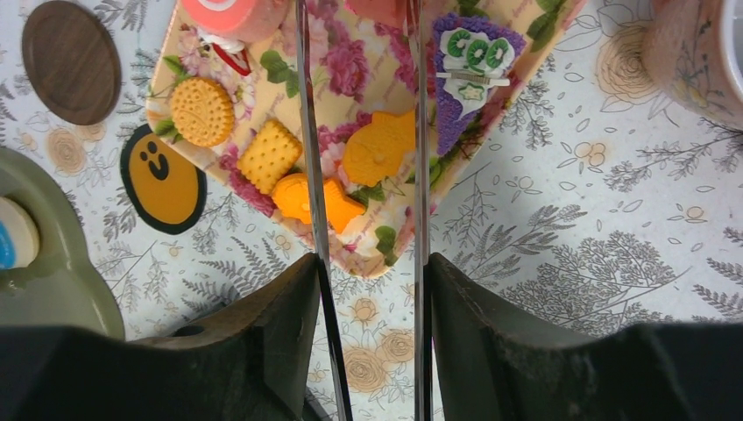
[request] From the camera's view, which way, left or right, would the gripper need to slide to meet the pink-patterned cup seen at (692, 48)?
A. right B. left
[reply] A
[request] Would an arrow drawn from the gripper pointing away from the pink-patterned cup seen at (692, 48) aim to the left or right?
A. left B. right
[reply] A
